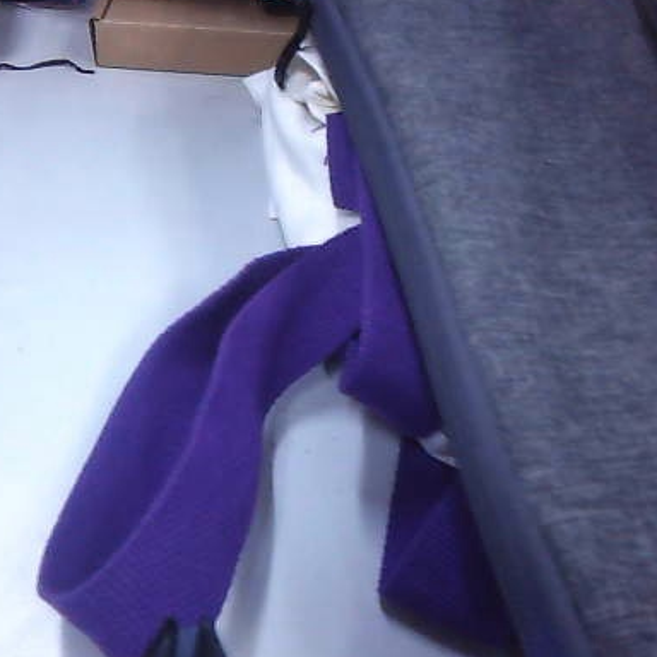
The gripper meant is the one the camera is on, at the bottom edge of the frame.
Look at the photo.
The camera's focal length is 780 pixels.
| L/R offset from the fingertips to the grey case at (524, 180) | 0.084m to the right |
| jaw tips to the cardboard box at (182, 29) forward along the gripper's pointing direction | 0.409m |
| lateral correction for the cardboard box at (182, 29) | 0.044m to the left |
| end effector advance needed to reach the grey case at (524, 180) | 0.161m |
